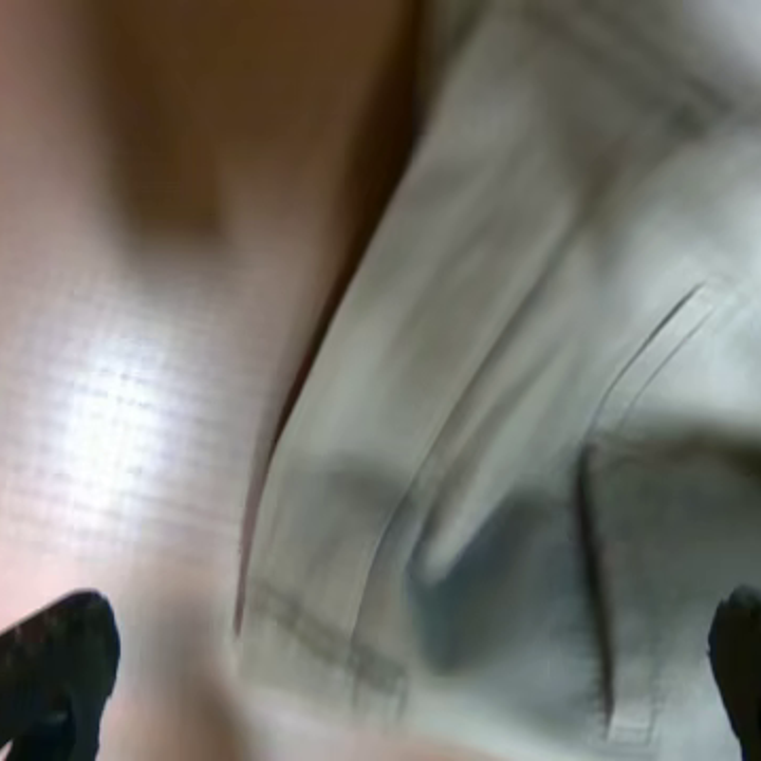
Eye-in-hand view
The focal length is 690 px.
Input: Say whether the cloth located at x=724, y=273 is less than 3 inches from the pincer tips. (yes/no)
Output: no
